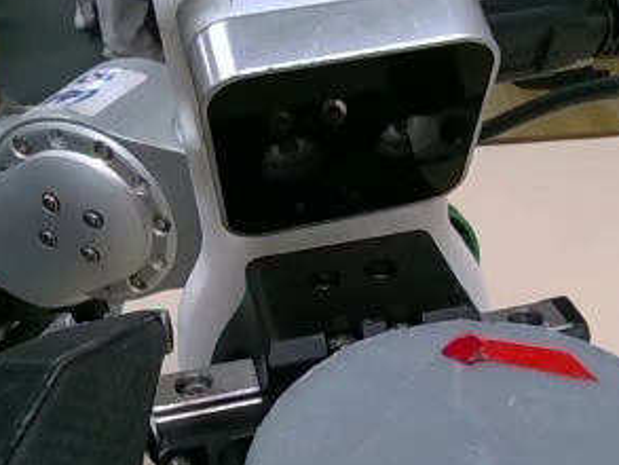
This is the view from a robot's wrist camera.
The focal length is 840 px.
Camera distance of point 229,222 (centimetres)?
14.0 centimetres
How much larger is the depth of point 216,182 than that of point 438,434 (centimetres)?
4.9 centimetres
Has point 132,449 got more than 4 centimetres of space between it and the camera? Return a boolean.
true
How far away does point 140,406 sit from the point where this was shot (centimetres)?
8.8 centimetres
distance from camera to point 582,351 (centimetres)?
9.1 centimetres
